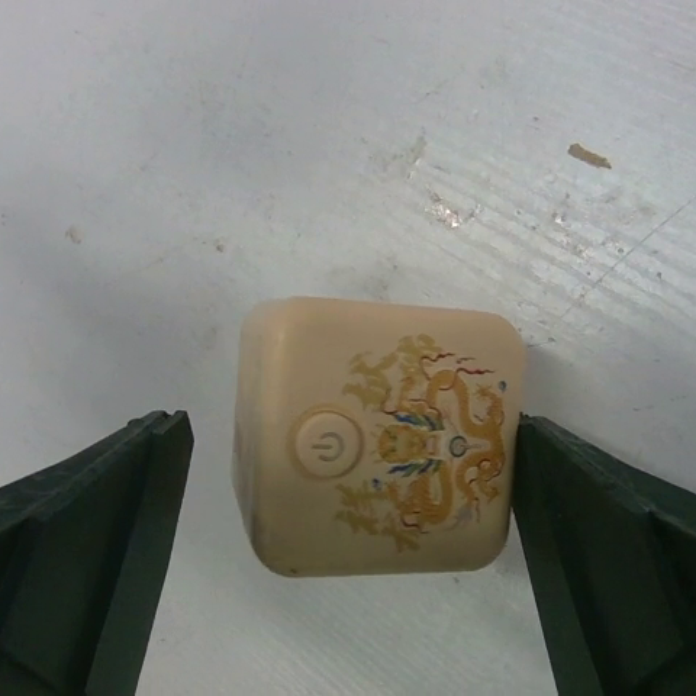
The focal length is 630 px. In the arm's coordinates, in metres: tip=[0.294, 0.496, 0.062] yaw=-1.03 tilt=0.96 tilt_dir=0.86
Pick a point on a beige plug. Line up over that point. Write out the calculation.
Beige plug: at (377, 406)
Spot straight below the gripper: (344, 424)
Gap right in the picture ≈ 0.017 m
Gap up in the picture ≈ 0.006 m
Picture right, in the arm's axes = (cos(yaw), sin(yaw)) = (cos(-1.03), sin(-1.03)) = (0.515, -0.857)
Picture up, in the arm's axes = (-sin(yaw), cos(yaw)) = (0.857, 0.515)
Move = gap right * picture right + gap up * picture up = 0.017 * (0.515, -0.857) + 0.006 * (0.857, 0.515) = (0.014, -0.011) m
Goal = tip + move = (0.294, 0.496) + (0.014, -0.011) = (0.308, 0.485) m
Length of the move = sqrt(0.014^2 + (-0.011)^2) = 0.018 m
Already lined up (within 0.02 m)? 0.018 < 0.02, so yes
